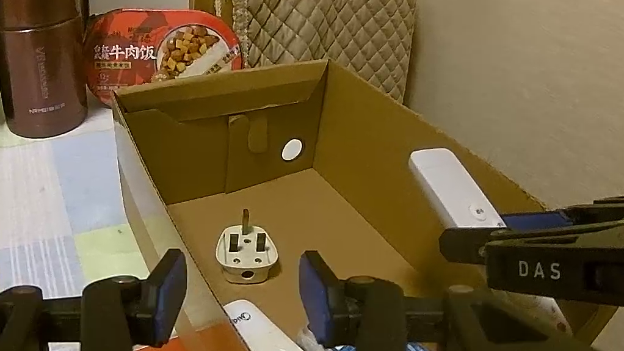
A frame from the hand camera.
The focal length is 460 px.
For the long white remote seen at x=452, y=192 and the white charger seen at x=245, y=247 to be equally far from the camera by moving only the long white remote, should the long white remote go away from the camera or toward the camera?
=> away from the camera
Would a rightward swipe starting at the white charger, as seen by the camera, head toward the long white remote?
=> yes
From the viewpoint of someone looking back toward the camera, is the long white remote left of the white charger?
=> yes
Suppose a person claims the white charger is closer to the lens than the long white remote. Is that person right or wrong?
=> wrong
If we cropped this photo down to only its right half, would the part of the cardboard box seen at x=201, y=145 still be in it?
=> no
